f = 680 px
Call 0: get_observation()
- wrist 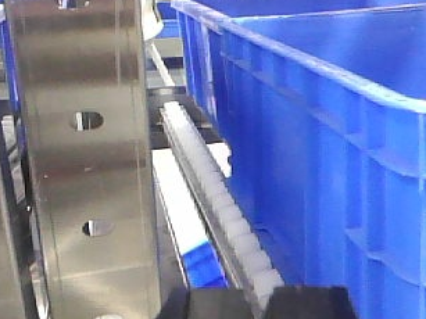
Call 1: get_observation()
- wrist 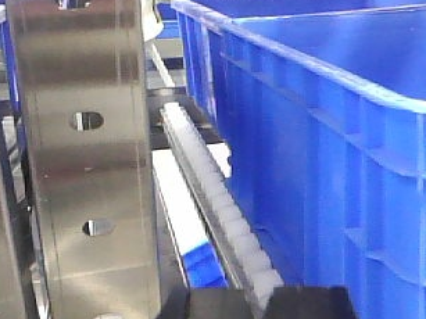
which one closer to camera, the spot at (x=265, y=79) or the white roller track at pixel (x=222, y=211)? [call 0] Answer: The spot at (x=265, y=79)
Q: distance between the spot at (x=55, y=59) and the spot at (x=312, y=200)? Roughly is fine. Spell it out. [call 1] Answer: Twenty centimetres
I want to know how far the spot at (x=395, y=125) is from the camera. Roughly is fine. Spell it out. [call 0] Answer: Twenty-nine centimetres
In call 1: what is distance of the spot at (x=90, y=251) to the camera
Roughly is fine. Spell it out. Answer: Twenty-eight centimetres
